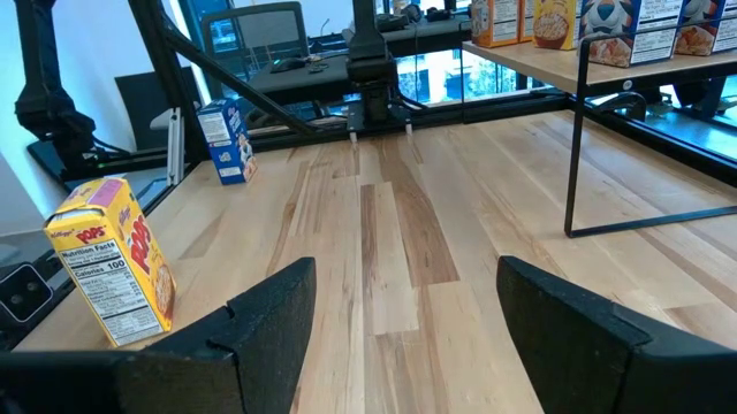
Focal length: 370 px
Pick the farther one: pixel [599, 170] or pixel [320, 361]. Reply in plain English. Pixel [599, 170] is farther.
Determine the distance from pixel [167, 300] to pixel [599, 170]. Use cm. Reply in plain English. approx 51.9 centimetres
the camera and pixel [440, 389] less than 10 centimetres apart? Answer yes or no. no
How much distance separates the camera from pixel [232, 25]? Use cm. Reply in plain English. The depth is 165.3 centimetres.
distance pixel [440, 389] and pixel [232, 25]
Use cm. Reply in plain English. About 182.4 centimetres, straight-line.
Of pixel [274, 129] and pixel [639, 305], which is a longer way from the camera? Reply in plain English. Pixel [274, 129] is deeper.
